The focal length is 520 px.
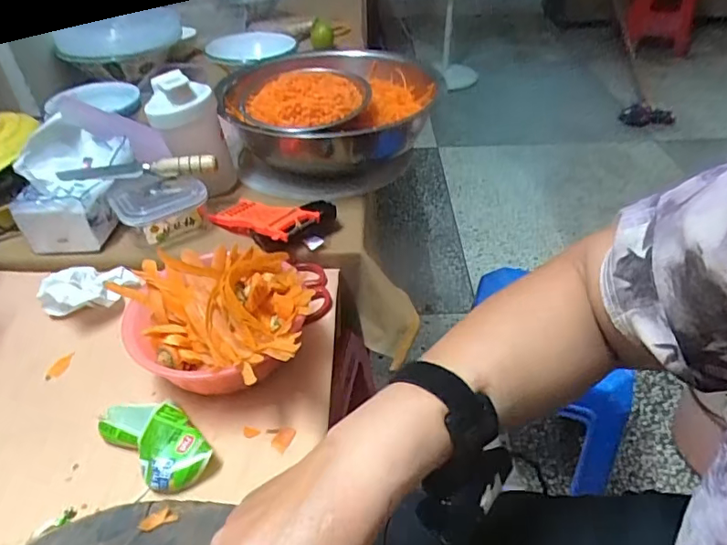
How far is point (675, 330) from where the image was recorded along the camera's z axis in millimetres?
275

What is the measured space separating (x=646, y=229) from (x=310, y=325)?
1.210ft

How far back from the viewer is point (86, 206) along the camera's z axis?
24.54 inches

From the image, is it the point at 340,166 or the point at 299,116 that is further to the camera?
the point at 340,166

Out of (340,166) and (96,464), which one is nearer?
(96,464)

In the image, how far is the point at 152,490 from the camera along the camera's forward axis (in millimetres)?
440

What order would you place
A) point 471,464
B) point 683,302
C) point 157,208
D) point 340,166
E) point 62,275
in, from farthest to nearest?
point 340,166
point 157,208
point 62,275
point 471,464
point 683,302

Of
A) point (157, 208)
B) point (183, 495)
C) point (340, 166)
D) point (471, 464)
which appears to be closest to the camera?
point (471, 464)

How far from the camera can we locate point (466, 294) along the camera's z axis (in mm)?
1803

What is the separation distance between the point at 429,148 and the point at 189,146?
214.7 cm

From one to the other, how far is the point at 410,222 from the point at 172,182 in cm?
152.5

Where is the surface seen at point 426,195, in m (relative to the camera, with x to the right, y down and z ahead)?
(0.287, -0.354, 2.392)

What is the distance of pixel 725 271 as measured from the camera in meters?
0.234

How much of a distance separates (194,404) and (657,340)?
0.397 meters

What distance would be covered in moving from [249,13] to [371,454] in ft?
4.120

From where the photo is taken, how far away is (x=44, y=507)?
1.427 feet

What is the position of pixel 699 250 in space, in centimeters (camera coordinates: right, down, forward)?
(16.2, -1.1, 25.2)

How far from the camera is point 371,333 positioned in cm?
70.6

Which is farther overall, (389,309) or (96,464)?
(389,309)

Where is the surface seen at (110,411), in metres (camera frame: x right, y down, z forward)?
(-0.239, 0.132, 0.493)

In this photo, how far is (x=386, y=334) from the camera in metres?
0.696

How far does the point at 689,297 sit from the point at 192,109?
23.54 inches

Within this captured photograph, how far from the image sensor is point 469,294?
1.793m
